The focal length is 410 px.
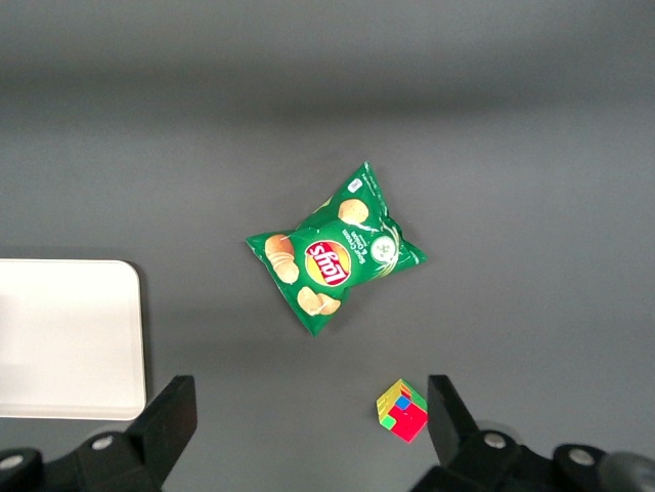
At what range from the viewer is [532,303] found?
55.6cm

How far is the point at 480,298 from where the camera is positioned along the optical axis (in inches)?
21.91

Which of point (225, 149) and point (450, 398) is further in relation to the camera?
point (225, 149)

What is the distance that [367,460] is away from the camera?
60.1 centimetres

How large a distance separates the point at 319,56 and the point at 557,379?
21.37 inches

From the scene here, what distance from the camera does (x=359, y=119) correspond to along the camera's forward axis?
1.735ft

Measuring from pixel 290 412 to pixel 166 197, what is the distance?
35.2 centimetres

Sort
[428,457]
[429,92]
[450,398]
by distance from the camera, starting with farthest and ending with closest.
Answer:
[428,457]
[429,92]
[450,398]

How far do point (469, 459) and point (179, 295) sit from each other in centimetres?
54.1

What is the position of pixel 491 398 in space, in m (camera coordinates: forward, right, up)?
(0.579, 0.224, -0.220)

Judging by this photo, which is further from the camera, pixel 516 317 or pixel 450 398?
pixel 516 317

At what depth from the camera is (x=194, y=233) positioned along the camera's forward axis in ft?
1.837

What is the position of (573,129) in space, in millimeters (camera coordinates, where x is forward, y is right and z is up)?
(523, 307, 145)

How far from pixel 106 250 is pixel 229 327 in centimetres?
20.1

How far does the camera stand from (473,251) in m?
0.547

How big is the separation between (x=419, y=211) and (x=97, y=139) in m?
0.441

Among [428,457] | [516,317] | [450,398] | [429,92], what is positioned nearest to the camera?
[450,398]

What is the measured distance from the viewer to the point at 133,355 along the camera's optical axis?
59.2 cm

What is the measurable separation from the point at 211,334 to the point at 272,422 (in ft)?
0.521

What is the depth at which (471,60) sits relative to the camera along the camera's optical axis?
512mm

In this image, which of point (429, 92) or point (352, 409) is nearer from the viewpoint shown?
point (429, 92)

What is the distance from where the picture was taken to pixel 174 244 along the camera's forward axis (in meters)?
0.563

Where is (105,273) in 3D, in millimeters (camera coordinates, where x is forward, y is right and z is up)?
(571, -319, -42)
